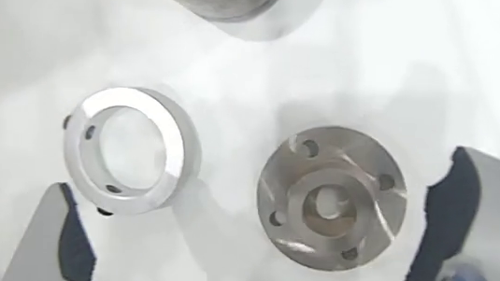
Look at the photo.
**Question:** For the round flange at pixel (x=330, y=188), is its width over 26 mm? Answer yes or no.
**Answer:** yes

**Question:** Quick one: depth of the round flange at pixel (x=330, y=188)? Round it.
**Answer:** about 0.17 m

